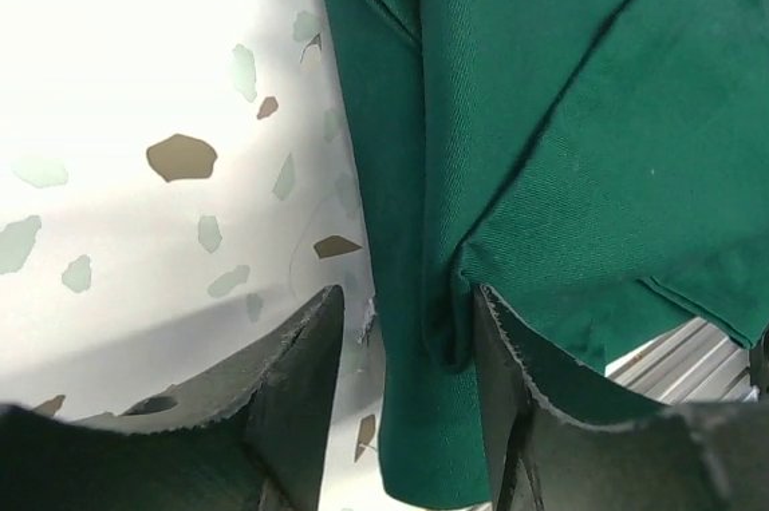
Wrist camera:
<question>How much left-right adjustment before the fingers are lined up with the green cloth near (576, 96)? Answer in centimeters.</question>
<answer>5.4 centimeters right</answer>
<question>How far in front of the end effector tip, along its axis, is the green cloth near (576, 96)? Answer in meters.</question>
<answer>0.060 meters</answer>
